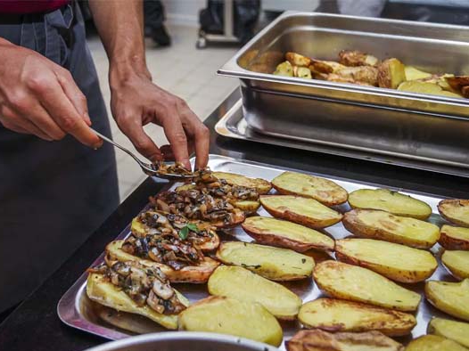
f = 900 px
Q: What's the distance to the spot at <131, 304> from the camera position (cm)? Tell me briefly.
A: 103.4 cm.
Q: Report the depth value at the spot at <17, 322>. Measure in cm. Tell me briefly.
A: It's 105.1 cm away.
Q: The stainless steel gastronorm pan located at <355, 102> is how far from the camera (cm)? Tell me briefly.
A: That's 130.1 cm.
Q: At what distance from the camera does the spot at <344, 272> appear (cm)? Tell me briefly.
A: Approximately 107.5 cm.
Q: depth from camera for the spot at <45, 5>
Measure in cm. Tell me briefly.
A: Depth: 140.1 cm.
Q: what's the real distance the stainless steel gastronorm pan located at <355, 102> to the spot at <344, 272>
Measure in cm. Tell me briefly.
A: ~32.5 cm
